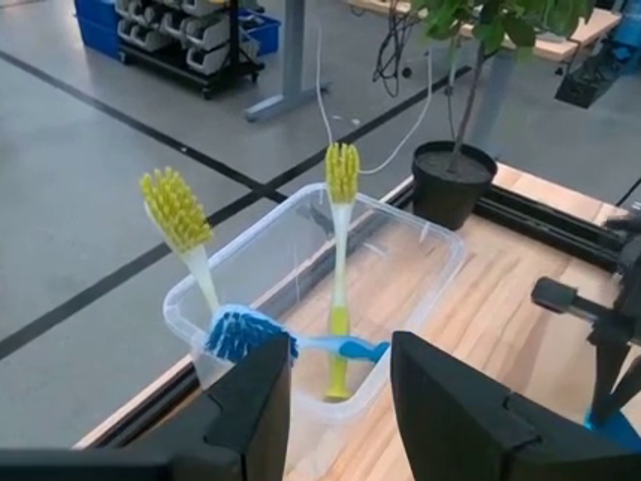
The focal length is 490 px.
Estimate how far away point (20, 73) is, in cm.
320.8
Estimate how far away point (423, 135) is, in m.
2.84
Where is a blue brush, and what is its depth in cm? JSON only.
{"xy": [244, 327], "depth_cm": 33.9}
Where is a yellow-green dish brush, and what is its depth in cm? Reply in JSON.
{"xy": [174, 209], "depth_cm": 36.1}
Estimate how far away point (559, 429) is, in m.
0.06
